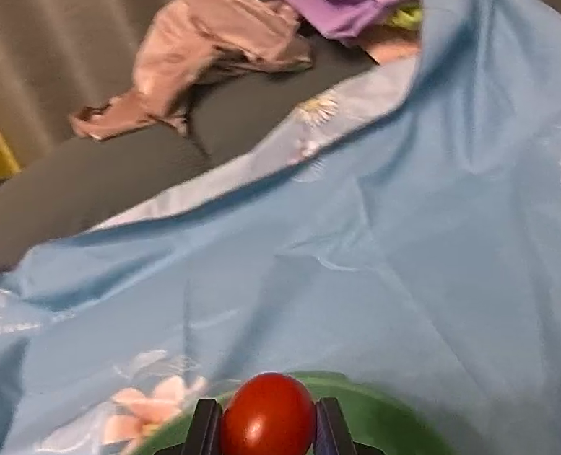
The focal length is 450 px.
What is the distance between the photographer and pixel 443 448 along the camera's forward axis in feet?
0.55

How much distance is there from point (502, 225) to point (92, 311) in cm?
51.8

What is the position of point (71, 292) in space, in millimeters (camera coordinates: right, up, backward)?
(-295, -84, -576)

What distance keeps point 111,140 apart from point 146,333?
31.1 centimetres

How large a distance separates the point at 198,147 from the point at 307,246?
0.842ft

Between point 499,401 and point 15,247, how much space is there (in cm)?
62.9

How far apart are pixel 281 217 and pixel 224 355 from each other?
22.8cm

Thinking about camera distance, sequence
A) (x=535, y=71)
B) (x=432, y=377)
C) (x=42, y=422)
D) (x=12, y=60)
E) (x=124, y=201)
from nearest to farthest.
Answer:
(x=432, y=377)
(x=42, y=422)
(x=535, y=71)
(x=124, y=201)
(x=12, y=60)

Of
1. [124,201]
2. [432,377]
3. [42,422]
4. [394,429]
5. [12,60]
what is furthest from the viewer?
[12,60]

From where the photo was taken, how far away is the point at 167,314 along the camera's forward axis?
1.548 feet

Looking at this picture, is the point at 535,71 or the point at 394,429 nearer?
the point at 394,429

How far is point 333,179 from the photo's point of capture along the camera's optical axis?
55.3 centimetres

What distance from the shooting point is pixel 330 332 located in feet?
1.21

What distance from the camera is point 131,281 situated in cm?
59.2

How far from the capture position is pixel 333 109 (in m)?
0.54

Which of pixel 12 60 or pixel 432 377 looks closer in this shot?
pixel 432 377

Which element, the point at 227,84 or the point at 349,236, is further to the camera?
the point at 227,84

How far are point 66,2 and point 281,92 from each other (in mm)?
653

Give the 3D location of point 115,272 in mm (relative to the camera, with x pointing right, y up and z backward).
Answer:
(-230, -59, -591)

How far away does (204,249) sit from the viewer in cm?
57.3

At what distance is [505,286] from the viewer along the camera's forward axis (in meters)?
0.34

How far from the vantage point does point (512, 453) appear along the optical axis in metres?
0.21

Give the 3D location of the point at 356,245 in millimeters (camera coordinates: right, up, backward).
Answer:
(78, -18, -455)
